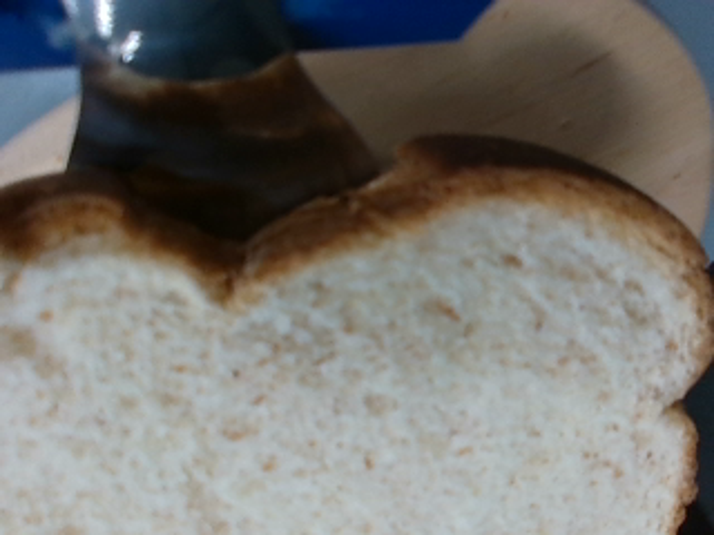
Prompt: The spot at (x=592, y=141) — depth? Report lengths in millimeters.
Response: 146 mm

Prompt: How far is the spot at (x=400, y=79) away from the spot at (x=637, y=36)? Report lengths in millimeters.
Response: 48 mm

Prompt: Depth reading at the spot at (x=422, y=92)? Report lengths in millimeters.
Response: 136 mm

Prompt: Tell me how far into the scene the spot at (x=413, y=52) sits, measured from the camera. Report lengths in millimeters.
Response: 132 mm

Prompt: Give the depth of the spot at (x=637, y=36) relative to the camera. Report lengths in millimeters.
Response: 136 mm

